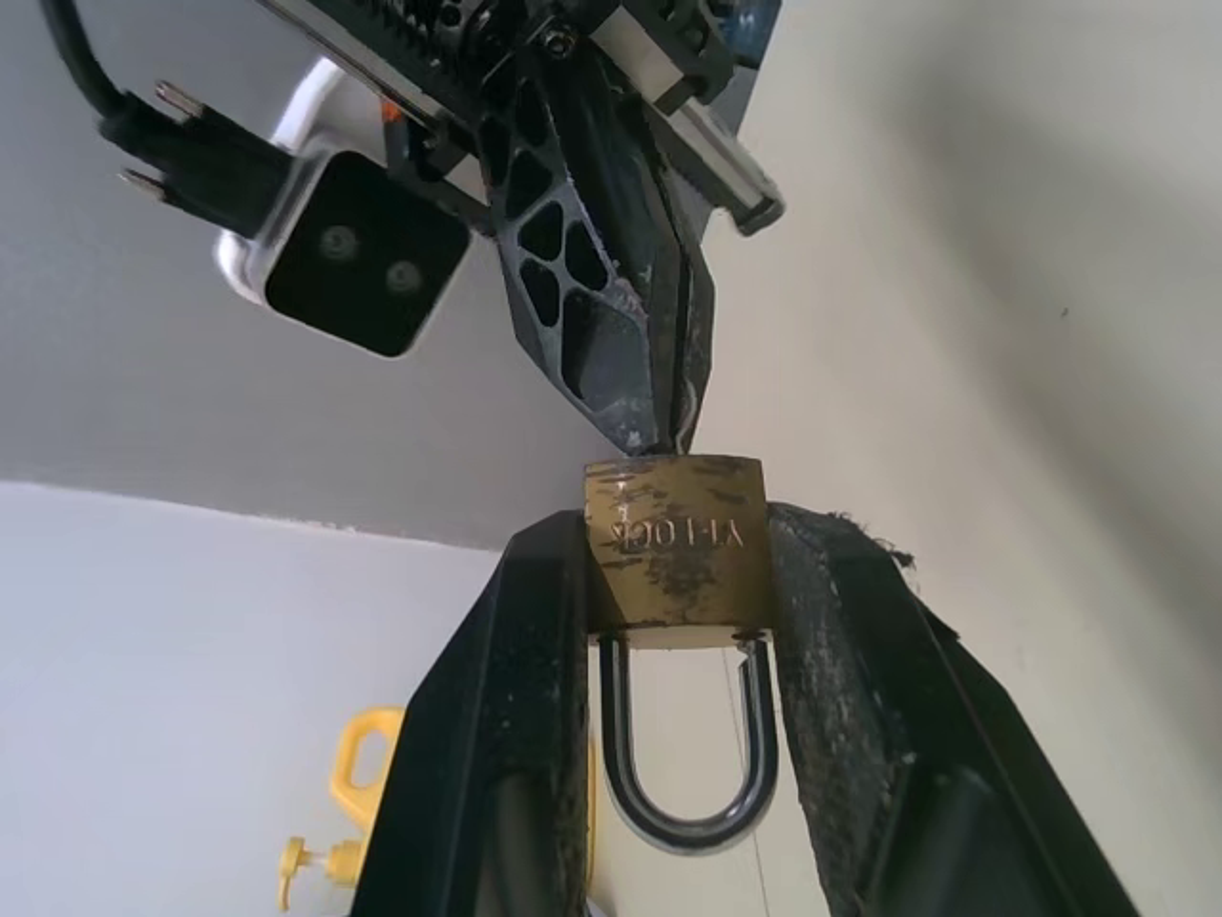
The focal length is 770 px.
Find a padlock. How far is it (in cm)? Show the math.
Location: (676, 524)
Edges: (677, 456), (687, 853)
Size in the image = sqrt((687 - 677)^2 + (853 - 456)^2) = 397 px
Physical size: about 5.0 cm
Depth = focal length * physical size / size in the image = 770 * 5.0 / 397 = 9.7 cm
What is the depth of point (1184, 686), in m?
0.15
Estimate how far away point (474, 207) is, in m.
0.16
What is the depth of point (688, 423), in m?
0.10
